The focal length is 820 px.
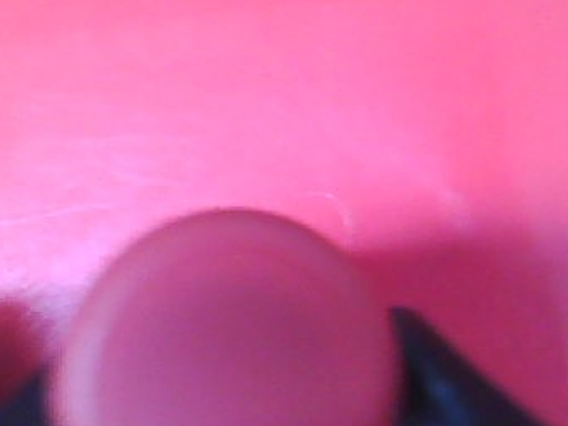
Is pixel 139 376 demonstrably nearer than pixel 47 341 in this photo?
Yes

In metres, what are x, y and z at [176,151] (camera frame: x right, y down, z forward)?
(-0.023, -0.013, 0.174)

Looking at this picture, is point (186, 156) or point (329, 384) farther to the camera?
point (186, 156)

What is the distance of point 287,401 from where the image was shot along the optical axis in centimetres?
8.3

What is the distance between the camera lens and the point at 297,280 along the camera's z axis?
87mm

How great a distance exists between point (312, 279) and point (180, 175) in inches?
3.56

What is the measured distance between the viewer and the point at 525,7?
0.183m

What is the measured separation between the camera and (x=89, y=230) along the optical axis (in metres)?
0.171

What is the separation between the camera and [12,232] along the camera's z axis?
0.170 metres

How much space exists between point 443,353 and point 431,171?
0.078m

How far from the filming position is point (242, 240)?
8.9cm

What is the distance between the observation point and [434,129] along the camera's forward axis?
17.7 centimetres

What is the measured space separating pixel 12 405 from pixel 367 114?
108 millimetres

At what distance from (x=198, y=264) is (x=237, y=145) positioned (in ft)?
0.298

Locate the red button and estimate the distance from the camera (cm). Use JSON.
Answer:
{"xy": [230, 400], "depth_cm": 8.2}

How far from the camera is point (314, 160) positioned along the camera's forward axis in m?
0.175

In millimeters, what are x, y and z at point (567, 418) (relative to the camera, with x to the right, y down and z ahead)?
(54, 39, 166)

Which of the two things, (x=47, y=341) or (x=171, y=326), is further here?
(x=47, y=341)
